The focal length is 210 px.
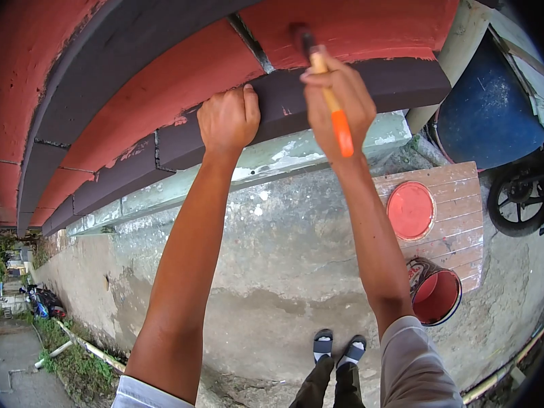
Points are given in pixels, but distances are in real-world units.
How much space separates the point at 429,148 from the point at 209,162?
1.084 meters

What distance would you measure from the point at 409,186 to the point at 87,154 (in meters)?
0.934

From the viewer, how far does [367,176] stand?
0.889 ft

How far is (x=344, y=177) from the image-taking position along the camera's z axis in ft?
0.873

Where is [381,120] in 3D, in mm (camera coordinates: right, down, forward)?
(317, -236, 508)

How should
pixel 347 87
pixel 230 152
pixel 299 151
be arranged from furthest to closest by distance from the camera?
1. pixel 299 151
2. pixel 230 152
3. pixel 347 87

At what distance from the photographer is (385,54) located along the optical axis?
0.823 feet

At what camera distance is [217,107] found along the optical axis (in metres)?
0.284

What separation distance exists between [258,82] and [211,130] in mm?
124

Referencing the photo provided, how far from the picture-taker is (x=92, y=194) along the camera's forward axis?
517 millimetres

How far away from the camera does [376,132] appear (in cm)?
51.3

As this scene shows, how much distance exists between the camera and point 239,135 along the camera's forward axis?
0.987 feet

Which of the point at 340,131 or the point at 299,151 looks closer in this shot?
the point at 340,131

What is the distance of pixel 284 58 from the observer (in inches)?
11.03

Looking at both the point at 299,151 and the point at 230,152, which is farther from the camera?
the point at 299,151

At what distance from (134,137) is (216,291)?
1123mm

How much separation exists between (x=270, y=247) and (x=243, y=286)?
0.306 m

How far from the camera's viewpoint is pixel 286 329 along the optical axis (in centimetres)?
108.1

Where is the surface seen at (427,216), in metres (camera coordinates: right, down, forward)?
(0.482, 0.036, 0.510)

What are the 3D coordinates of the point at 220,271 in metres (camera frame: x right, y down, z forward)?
(-0.320, 0.426, 1.242)

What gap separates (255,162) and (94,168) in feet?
1.744

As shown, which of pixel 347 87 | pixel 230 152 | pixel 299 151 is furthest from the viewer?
pixel 299 151

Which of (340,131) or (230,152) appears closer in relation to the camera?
(340,131)
